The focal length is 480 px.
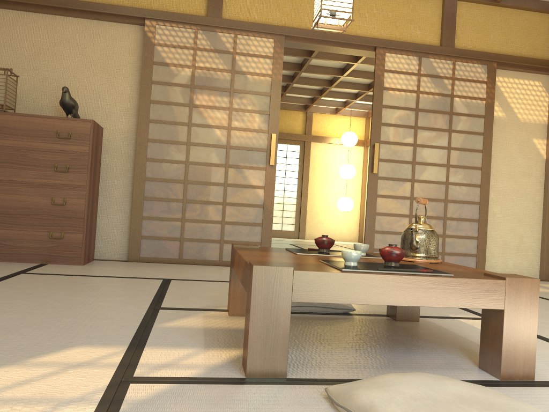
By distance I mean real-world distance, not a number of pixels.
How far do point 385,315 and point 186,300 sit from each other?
3.65 ft

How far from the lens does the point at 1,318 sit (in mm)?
2005

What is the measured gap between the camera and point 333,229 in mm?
10895

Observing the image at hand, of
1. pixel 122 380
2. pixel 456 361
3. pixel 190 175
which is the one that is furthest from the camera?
pixel 190 175

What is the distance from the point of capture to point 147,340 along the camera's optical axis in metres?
1.82

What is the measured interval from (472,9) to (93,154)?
4.12 metres

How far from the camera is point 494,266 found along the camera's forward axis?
5062 mm

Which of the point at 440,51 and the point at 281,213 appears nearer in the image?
the point at 440,51

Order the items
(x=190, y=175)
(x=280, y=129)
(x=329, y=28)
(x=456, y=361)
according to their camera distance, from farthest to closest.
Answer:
(x=280, y=129) > (x=190, y=175) > (x=329, y=28) > (x=456, y=361)

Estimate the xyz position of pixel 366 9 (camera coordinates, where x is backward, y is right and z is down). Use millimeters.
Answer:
(-4865, 946, -2010)

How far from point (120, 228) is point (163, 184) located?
0.58 m

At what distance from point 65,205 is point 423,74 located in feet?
11.9

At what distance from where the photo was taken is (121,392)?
4.26 ft

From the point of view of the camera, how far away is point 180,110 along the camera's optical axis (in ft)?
14.7

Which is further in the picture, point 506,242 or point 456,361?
point 506,242

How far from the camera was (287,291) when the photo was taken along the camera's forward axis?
1.50 meters

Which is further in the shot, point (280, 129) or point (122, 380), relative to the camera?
point (280, 129)

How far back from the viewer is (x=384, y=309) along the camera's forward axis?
2793mm

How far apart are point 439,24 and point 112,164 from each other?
363 cm

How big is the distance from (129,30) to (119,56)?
27 cm

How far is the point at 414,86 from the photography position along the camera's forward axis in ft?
15.9

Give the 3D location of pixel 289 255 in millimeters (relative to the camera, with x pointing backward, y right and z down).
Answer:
(-2058, 64, 215)

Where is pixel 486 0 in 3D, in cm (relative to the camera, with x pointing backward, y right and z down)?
(-500, 222, -216)
